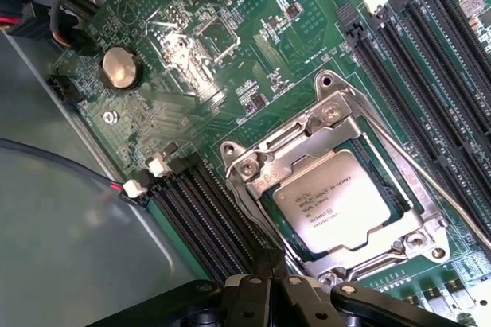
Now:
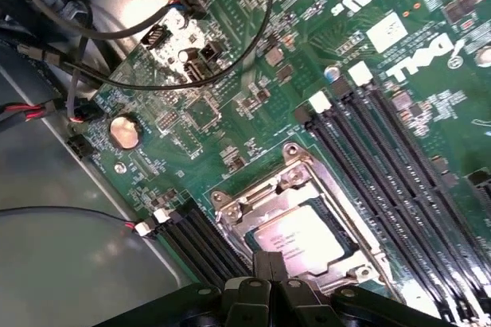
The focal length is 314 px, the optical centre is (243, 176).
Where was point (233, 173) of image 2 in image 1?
[251, 117]
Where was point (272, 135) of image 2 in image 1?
[303, 63]
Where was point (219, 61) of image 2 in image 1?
out of view
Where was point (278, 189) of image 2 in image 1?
[307, 131]
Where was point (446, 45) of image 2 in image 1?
out of view
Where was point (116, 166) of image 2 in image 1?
[106, 114]
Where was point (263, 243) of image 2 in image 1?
[286, 206]
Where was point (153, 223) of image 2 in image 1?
[146, 178]
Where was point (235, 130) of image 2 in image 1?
[257, 59]
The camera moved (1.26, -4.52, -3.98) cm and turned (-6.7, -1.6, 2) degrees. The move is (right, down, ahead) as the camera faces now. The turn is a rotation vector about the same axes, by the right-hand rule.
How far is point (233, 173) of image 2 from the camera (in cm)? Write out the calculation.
Same point in image 1: (251, 117)
Lens distortion: small
With the camera's turn undone = (251, 117) rotated by (6.7, 1.6, -2) degrees = (257, 77)
Shift in y = 77 − 173 = -96 px
Pixels from centre = 77 − 176 = -99 px
Depth = (focal length × move down − pixels from centre × move ahead) ÷ shift = (314 × (-4.52) − (-99) × (-3.98)) ÷ (-96) = (-1419.28 − 394.02) ÷ (-96) = -1813.3 ÷ (-96) = 18.9 cm
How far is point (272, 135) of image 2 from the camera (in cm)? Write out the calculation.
Same point in image 1: (303, 63)
Lens distortion: small
With the camera's turn undone = (303, 63) rotated by (6.7, 1.6, -2) degrees = (311, 16)
Shift in y = 16 − 135 = -119 px
Pixels from centre = 16 − 176 = -160 px
Depth = (focal length × move down − pixels from centre × move ahead) ÷ shift = (314 × (-4.52) − (-160) × (-3.98)) ÷ (-119) = (-1419.28 − 636.8) ÷ (-119) = -2056.08 ÷ (-119) = 17.3 cm
